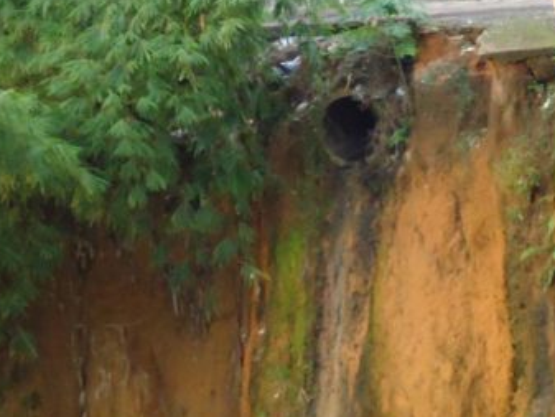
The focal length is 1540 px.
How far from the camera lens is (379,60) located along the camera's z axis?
11.0m

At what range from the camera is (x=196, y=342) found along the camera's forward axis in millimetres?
11516

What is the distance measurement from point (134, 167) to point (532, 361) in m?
2.76

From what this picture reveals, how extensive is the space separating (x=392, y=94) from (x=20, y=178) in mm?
2896

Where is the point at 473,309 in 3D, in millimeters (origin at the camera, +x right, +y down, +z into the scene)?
(1251, 641, 9766)

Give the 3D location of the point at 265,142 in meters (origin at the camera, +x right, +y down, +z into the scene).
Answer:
(-0.08, -0.48, 11.25)

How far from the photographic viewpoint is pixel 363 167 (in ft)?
36.3

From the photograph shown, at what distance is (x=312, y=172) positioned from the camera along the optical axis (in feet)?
36.6

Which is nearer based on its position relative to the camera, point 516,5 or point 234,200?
point 234,200

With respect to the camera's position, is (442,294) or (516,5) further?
(516,5)

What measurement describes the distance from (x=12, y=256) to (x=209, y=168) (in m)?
1.43

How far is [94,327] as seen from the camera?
11.7 metres

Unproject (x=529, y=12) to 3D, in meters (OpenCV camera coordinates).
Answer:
(1.96, -1.53, 11.95)

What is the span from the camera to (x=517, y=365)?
934cm

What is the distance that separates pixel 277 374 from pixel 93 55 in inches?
107

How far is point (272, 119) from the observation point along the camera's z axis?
11221 millimetres

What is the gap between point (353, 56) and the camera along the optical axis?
1097 centimetres

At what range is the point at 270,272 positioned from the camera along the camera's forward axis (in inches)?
440

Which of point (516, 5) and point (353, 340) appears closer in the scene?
point (353, 340)

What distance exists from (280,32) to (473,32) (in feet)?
4.47

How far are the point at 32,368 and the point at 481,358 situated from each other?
3.64m
